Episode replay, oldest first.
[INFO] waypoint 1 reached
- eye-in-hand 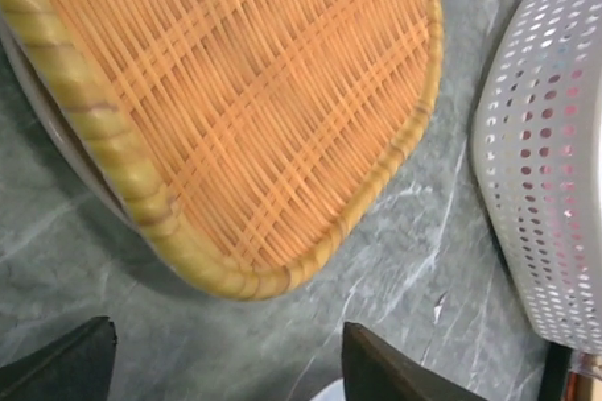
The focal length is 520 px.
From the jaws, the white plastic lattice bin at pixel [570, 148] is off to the right as seen in the photo.
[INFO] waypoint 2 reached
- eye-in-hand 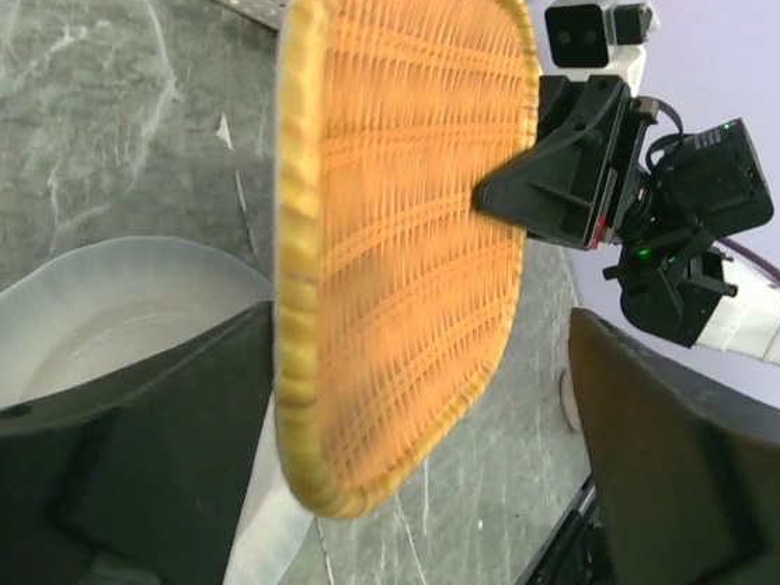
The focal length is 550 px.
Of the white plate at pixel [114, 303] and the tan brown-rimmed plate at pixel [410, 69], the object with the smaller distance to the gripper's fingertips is the tan brown-rimmed plate.
